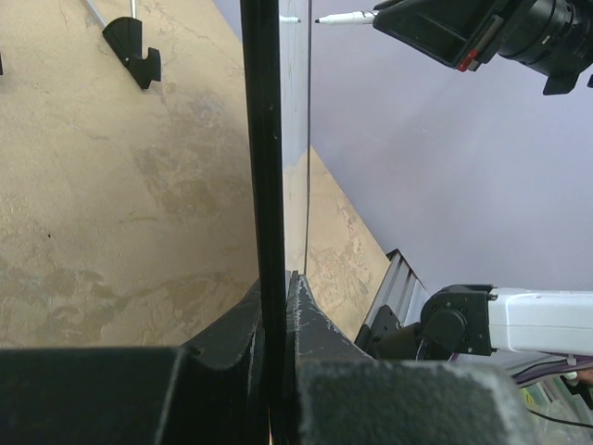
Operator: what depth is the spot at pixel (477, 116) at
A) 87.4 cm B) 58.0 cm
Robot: B)
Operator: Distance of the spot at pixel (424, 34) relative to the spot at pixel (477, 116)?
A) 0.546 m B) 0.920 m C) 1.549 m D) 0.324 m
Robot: D)
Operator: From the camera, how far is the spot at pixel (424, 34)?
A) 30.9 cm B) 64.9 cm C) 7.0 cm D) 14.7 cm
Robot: A)
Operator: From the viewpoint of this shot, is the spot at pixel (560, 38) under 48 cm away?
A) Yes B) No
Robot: A)
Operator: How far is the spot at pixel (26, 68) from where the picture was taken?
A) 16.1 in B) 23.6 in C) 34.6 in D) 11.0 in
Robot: D)
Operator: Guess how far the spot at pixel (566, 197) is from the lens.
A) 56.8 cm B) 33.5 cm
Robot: A)
